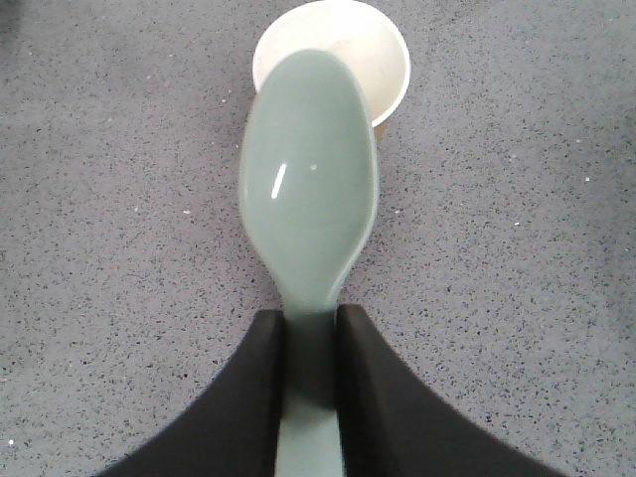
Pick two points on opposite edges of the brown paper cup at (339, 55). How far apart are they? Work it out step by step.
Real size ≈ 8.7 cm
Edges: (264, 33), (409, 77)
Size in pixels = √((409 - 264)² + (77 - 33)²) = 152 px
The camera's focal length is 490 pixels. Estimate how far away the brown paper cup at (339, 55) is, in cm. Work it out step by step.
Depth = focal length × real size / size in pixels = 490 × 8.7 / 152 = 28.0 cm
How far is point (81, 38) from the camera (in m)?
0.449
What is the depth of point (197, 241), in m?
0.377
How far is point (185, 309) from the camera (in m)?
0.359
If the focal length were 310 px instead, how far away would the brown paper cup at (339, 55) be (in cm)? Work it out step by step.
Depth = focal length × real size / size in pixels = 310 × 8.7 / 152 = 17.7 cm
